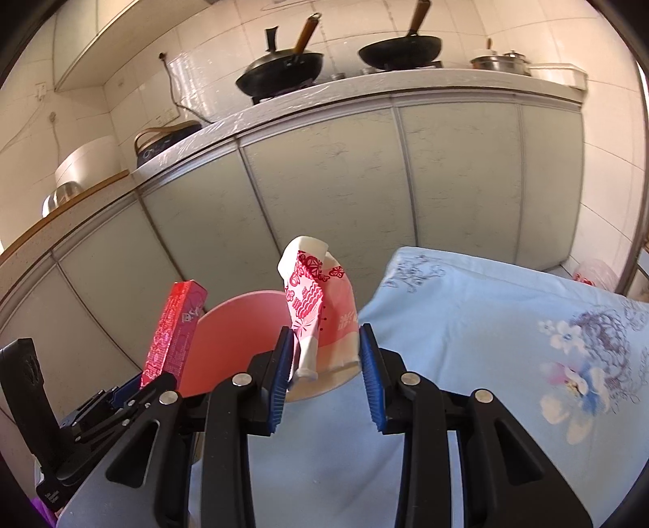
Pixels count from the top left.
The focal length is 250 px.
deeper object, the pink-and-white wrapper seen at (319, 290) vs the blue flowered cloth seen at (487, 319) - the blue flowered cloth
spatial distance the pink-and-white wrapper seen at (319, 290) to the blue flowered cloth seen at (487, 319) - 9 in
